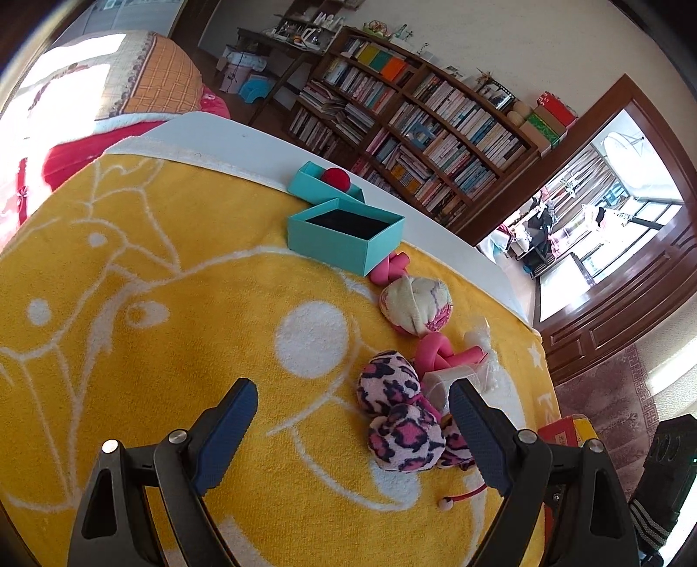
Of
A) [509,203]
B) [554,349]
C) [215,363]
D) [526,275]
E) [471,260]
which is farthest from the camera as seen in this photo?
[526,275]

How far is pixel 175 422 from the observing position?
114 millimetres

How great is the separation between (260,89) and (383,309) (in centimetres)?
284.8

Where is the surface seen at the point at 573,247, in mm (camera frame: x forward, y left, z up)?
(3238, -3649, 983)

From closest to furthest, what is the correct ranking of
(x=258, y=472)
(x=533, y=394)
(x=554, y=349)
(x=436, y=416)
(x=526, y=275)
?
1. (x=258, y=472)
2. (x=436, y=416)
3. (x=533, y=394)
4. (x=554, y=349)
5. (x=526, y=275)

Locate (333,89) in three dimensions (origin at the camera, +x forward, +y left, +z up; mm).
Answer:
(1476, 140, 1581)

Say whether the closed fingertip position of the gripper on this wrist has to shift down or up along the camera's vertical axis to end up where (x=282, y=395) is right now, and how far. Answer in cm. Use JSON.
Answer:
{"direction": "down", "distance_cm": 2.1}

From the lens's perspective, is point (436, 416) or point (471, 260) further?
point (471, 260)

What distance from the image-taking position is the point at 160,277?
152 millimetres

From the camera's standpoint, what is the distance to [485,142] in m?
1.14

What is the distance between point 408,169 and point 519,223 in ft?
9.47

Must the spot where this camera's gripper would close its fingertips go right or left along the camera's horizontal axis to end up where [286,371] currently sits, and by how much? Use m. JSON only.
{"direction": "left", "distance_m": 0.044}

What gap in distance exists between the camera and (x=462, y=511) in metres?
0.17

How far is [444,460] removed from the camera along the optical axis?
0.18 m

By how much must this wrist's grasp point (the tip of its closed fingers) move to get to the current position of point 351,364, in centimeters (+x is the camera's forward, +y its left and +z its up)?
(7.3, 0.0, -0.9)

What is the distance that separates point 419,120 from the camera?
1306 mm

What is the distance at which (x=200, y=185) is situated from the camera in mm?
219

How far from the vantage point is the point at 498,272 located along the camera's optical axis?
0.57m

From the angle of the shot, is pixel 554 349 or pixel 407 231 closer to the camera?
pixel 407 231

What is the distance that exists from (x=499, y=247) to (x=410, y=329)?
3272mm

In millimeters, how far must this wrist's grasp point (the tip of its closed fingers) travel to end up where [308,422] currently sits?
55

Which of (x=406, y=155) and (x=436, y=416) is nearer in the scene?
(x=436, y=416)

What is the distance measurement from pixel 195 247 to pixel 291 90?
253.0 cm

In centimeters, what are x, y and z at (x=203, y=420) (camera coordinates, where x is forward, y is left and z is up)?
(7.7, 5.2, -3.9)

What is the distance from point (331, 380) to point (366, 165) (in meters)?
1.75

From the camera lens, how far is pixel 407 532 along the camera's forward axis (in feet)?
0.45

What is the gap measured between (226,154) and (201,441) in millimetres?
346
